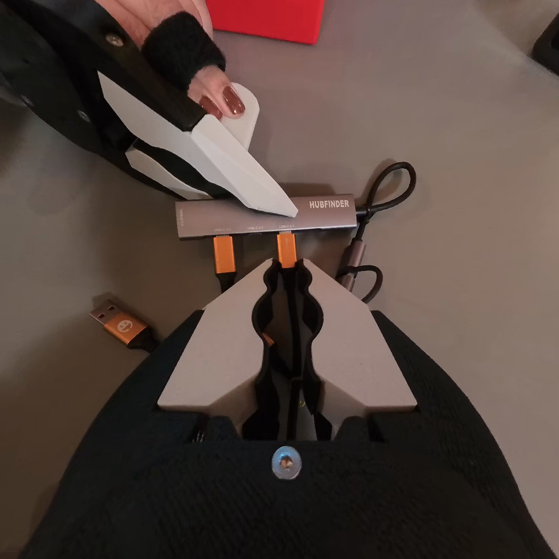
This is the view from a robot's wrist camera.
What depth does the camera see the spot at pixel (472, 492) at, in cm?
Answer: 4.6
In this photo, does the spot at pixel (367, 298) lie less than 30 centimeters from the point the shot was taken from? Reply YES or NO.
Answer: YES
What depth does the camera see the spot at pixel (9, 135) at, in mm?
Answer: 197
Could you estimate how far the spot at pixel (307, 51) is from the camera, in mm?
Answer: 220
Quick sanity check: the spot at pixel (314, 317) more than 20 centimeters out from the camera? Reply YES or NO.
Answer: NO
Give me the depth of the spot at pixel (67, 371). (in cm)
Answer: 14.6
